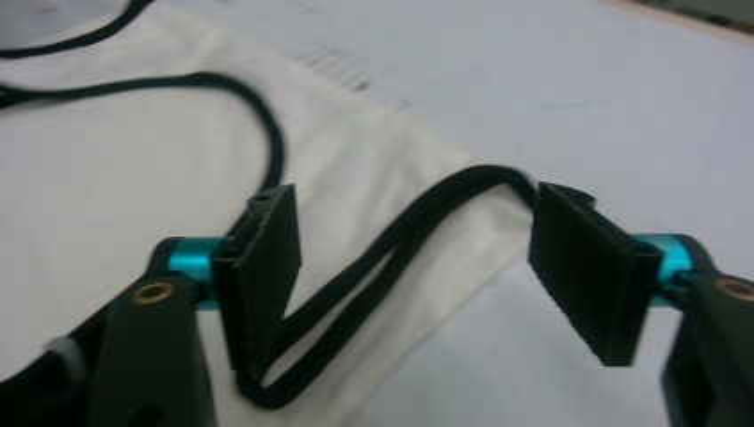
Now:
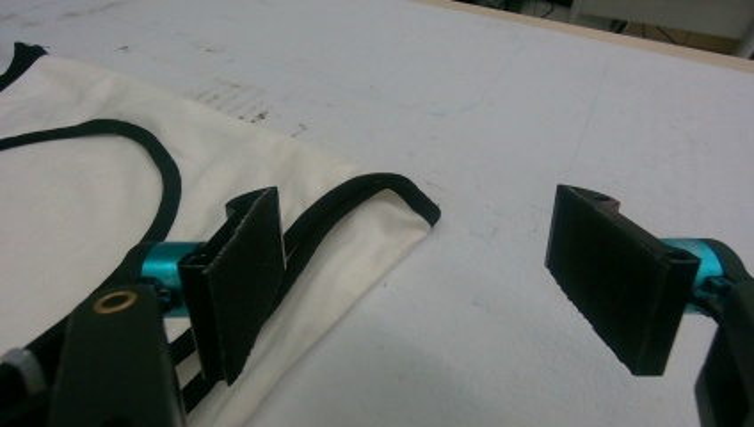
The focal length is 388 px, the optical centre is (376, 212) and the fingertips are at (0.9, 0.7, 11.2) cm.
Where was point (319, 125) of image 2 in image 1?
[422, 103]
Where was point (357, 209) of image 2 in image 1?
[472, 201]
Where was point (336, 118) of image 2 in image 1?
[442, 98]
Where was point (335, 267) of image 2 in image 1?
[448, 259]
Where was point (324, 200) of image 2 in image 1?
[441, 186]
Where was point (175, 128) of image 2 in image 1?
[281, 89]
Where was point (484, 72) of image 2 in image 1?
[599, 65]
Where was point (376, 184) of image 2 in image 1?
[493, 177]
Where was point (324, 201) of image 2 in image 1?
[441, 188]
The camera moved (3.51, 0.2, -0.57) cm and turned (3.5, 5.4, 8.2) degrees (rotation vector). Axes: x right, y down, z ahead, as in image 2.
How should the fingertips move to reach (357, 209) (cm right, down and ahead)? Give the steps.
In image 1: (472, 201)
Lens distortion: small
With the camera's turn undone = (472, 201) rotated by (-3.5, -5.4, -8.2) degrees = (433, 214)
Parallax in x = 433 - 357 = 76 px
Pixels from centre = 433 - 376 = 57 px
Depth = (focal length × move right - pixels from centre × move ahead) / parallax = (388 × 3.51 - 57 × (-0.57)) / 76 = (1361.88 - (-32.49)) / 76 = 1394.37 / 76 = 18.3 cm
Right of the camera = (x - centre x) × depth / focal length = (357 - 376) × 18.3 / 388 = -0.9 cm
Down from the camera = (y - centre y) × depth / focal length = (209 - 212) × 18.3 / 388 = -0.1 cm
Offset = (right, down, depth) - fingertips = (-0.9, -0.1, 18.3) - (0.9, 0.7, 11.2) = (-1.8, -0.8, 7.1) cm
Between the fingers? no
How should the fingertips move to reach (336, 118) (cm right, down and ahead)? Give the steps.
In image 1: (442, 98)
Lens distortion: small
With the camera's turn undone = (442, 98) rotated by (-3.5, -5.4, -8.2) degrees = (389, 119)
Parallax in x = 389 - 336 = 53 px
Pixels from centre = 389 - 376 = 13 px
Depth = (focal length × move right - pixels from centre × move ahead) / parallax = (388 × 3.51 - 13 × (-0.57)) / 53 = (1361.88 - (-7.41)) / 53 = 1369.29 / 53 = 25.8 cm
Right of the camera = (x - centre x) × depth / focal length = (336 - 376) × 25.8 / 388 = -2.7 cm
Down from the camera = (y - centre y) × depth / focal length = (118 - 212) × 25.8 / 388 = -6.3 cm
Offset = (right, down, depth) - fingertips = (-2.7, -6.3, 25.8) - (0.9, 0.7, 11.2) = (-3.6, -7.0, 14.6) cm
Between the fingers? no
